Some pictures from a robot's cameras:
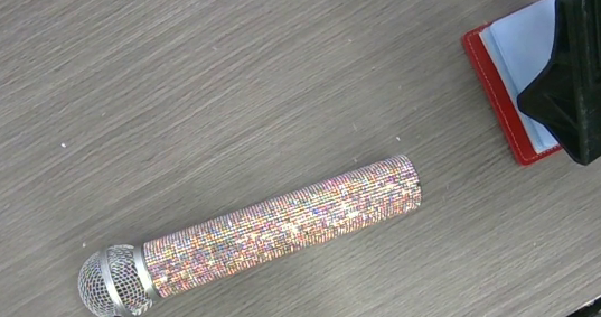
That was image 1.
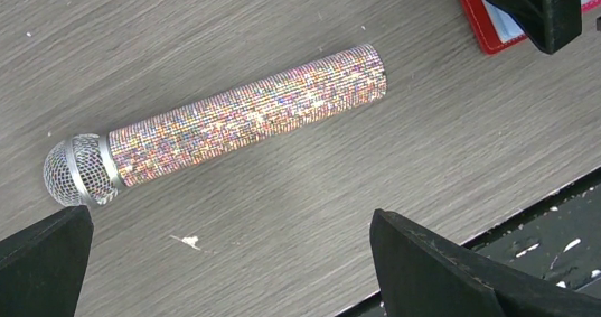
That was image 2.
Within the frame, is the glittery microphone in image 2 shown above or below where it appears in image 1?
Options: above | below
above
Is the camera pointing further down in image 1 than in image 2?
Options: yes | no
no
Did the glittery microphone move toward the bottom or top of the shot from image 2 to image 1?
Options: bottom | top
bottom
